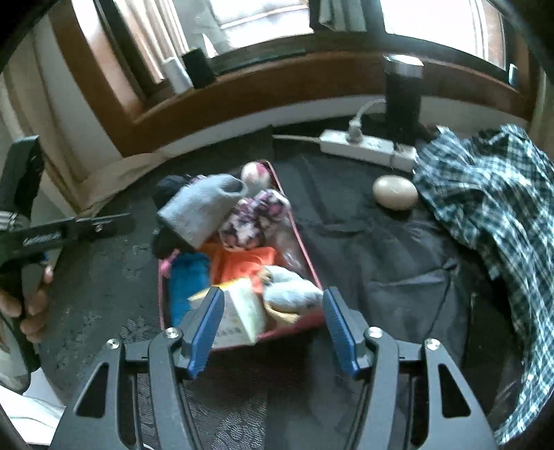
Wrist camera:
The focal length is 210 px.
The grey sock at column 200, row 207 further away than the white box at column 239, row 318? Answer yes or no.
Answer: Yes.
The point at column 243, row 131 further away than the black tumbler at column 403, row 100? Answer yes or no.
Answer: Yes.
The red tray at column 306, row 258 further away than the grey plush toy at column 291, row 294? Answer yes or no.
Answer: Yes.
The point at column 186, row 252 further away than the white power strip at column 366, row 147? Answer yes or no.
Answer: No.
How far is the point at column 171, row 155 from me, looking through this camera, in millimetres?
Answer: 548 millimetres.
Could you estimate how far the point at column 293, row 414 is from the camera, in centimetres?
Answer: 16.4 centimetres.
